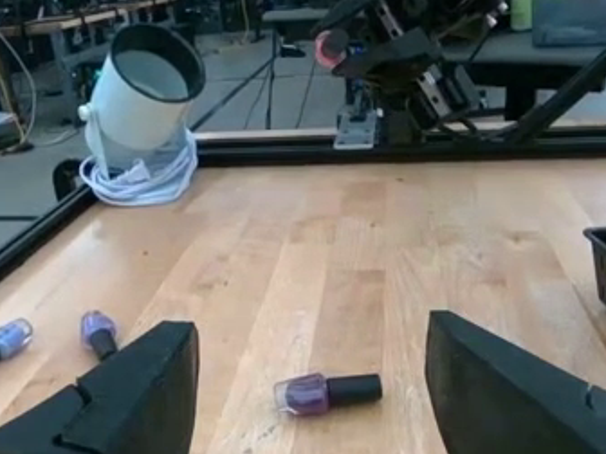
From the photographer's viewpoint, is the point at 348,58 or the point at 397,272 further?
the point at 397,272

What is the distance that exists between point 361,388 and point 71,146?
12.758 feet

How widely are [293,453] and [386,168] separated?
0.477 metres

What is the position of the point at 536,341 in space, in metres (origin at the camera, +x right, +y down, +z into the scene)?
(0.155, 0.076, 0.402)

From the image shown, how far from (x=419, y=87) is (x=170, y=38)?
333 millimetres

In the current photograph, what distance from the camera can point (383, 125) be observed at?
2.524 feet

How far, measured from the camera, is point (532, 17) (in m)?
1.058

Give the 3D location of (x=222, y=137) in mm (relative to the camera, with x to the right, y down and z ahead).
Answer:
(-117, -128, 836)

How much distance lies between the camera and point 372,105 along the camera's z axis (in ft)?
2.703

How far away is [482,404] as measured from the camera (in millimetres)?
86

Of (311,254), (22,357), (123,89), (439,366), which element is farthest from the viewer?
(123,89)

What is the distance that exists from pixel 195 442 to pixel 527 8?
1112mm

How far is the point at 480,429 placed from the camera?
0.284 ft

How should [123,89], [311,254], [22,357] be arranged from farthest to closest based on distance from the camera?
[123,89] > [311,254] > [22,357]

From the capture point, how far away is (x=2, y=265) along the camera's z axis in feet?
1.781

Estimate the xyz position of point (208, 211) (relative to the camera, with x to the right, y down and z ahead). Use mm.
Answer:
(-107, -17, 651)

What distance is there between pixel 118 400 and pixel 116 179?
25.82 inches

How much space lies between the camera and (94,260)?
0.557 meters

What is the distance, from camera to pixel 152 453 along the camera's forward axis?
0.242ft

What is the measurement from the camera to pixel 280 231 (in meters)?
0.591

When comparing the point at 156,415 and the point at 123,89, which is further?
the point at 123,89

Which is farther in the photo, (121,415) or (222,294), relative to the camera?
(222,294)

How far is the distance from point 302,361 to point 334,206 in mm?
272
